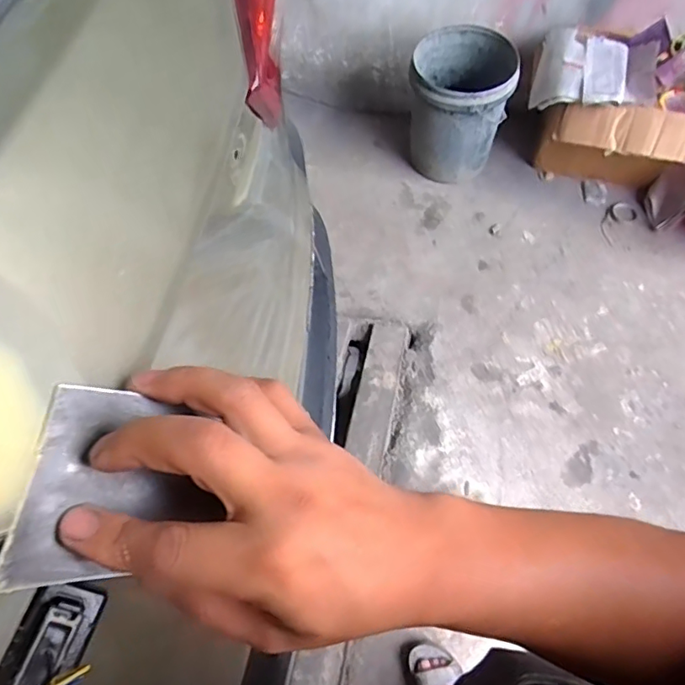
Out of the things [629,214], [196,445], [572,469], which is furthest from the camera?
[629,214]

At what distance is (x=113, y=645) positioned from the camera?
347 millimetres

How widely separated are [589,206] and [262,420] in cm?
189.9

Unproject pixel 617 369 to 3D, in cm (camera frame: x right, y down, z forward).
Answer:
(77.8, 7.5, 150.5)

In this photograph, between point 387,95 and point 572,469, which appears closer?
point 572,469

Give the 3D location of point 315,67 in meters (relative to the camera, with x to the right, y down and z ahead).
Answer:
(-0.107, -1.079, 2.088)

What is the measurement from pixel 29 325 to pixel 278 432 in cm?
10.2

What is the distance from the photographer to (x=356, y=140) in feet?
6.430

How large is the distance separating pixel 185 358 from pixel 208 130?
0.169 m

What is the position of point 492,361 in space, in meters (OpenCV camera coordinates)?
(0.423, 0.053, 1.497)

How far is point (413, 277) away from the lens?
1679 mm

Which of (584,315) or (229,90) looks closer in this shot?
(229,90)

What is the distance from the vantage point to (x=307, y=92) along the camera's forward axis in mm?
2212

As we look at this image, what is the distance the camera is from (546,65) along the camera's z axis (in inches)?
64.94

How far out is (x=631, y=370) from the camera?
4.902 feet

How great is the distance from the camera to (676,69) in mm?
1511

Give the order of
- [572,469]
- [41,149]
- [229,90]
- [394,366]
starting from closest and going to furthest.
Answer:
[41,149] < [229,90] < [572,469] < [394,366]

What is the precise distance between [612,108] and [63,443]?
1697mm

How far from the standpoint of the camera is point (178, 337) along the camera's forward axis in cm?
39.3

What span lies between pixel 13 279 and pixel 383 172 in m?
1.828

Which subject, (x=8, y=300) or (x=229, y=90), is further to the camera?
(x=229, y=90)

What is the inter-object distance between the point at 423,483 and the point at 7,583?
1.207 meters

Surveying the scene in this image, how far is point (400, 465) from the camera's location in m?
1.346
